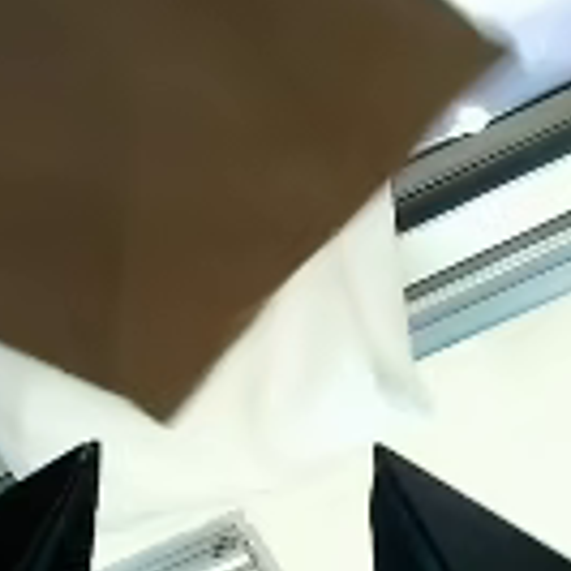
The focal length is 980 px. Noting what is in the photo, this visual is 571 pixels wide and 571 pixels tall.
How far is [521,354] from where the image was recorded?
54.4 cm

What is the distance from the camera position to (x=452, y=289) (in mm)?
509

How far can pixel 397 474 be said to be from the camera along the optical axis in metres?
0.151

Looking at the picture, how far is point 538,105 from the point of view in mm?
475

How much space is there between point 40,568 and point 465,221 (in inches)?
15.24

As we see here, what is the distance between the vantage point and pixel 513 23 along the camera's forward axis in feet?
1.483

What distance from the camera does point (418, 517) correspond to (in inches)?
5.34

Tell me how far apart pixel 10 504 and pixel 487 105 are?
1.239 ft

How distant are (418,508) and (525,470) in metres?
0.476

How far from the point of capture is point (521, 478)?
59.3cm

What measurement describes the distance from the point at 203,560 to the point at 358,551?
10.1cm

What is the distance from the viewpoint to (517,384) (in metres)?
0.554

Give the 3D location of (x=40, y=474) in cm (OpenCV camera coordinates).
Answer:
(-3.7, 2.9, 14.7)

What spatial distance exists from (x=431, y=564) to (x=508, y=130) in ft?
1.232

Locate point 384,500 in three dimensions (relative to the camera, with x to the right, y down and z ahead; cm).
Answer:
(1.5, 3.3, 15.2)

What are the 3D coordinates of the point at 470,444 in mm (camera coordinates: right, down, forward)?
(105, 91, 568)

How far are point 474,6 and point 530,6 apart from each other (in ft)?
0.086

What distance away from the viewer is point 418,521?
0.135 metres
